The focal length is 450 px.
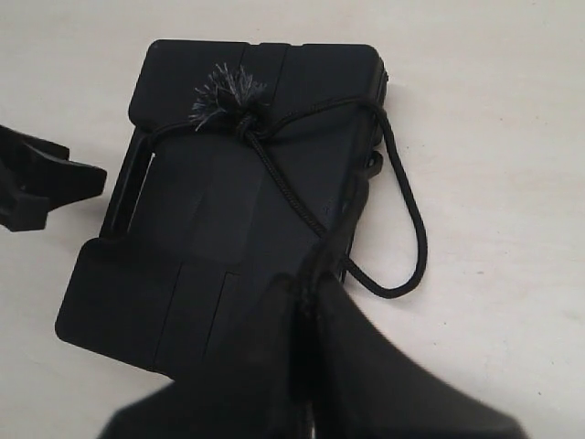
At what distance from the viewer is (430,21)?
1.320ft

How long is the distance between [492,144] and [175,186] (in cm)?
25.0

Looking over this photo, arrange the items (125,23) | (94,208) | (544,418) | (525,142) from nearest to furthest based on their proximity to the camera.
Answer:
1. (544,418)
2. (525,142)
3. (94,208)
4. (125,23)

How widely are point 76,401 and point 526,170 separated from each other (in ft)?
1.375

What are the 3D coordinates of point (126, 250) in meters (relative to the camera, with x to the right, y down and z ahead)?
(-0.131, 0.039, 0.359)

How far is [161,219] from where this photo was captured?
357mm

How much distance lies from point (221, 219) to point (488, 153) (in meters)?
0.211

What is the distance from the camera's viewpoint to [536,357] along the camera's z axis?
0.298m

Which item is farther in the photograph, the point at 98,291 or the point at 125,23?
the point at 125,23

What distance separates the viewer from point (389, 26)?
414mm

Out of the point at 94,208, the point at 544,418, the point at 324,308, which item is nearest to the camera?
the point at 324,308

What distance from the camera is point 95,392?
1.303ft

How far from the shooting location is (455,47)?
1.268 feet

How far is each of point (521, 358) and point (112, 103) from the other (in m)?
0.449

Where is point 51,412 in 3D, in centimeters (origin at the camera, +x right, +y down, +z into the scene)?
(-21.5, 18.8, 40.6)

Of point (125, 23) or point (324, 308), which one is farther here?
point (125, 23)

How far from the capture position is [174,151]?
0.372 metres

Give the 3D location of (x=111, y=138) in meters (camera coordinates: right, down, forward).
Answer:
(-0.190, -0.066, 0.478)

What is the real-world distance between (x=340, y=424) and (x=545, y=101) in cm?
35.7

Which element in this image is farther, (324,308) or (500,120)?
(500,120)

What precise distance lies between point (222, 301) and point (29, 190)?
0.467 feet

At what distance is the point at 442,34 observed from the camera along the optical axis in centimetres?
39.4

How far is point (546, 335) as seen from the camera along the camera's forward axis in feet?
0.984
